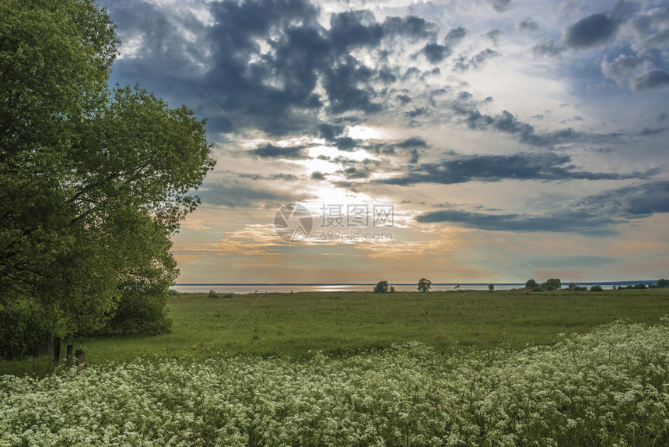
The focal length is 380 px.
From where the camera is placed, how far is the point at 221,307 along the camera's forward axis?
68312 mm

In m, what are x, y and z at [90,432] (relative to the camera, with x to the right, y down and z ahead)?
(-6.16, 5.27, 9.61)

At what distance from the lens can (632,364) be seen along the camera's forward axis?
12.7 meters

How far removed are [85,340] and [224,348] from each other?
534 inches

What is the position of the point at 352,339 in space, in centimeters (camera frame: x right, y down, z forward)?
(137, 907, 2988)

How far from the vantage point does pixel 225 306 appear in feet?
229

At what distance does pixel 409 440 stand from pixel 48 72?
1865 centimetres

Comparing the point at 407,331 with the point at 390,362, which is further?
the point at 407,331

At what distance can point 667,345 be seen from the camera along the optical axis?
1496 cm

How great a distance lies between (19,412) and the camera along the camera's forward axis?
35.3ft

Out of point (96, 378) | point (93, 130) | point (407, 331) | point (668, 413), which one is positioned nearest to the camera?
point (668, 413)

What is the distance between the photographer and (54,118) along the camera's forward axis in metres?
15.9

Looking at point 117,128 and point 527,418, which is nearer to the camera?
point 527,418

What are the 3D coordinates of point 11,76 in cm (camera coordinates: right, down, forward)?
(-1302, -591, 1534)

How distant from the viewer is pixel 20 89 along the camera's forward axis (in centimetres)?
1492

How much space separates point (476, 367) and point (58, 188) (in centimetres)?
2011

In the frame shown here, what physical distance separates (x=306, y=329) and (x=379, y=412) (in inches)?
1072

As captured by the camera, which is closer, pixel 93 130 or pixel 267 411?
pixel 267 411

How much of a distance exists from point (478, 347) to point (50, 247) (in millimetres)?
24859

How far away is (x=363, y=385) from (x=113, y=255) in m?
14.4

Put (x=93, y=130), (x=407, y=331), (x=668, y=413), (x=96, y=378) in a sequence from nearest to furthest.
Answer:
(x=668, y=413)
(x=96, y=378)
(x=93, y=130)
(x=407, y=331)

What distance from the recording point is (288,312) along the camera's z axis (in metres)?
55.7

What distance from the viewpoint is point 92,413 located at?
1009 centimetres
